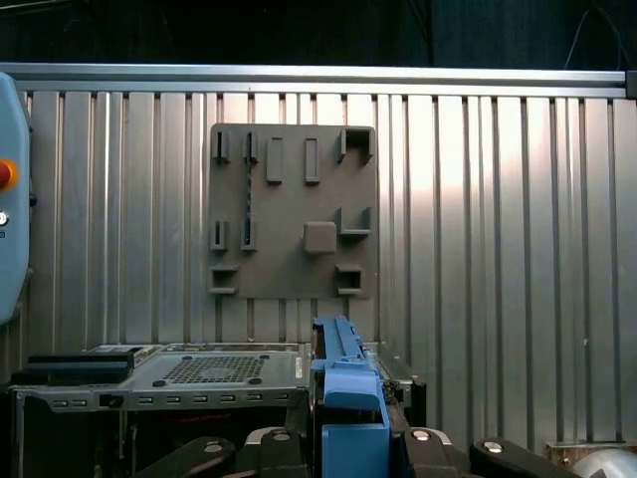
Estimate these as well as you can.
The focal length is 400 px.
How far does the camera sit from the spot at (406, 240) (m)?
Somewhere near 0.505 metres.
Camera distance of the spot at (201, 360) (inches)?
That's 15.8 inches.
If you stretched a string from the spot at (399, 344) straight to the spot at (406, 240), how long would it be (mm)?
132 millimetres
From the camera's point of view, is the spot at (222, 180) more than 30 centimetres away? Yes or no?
yes
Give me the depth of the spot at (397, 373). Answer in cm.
That's 37.2 centimetres.
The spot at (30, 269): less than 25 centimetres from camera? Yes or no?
no
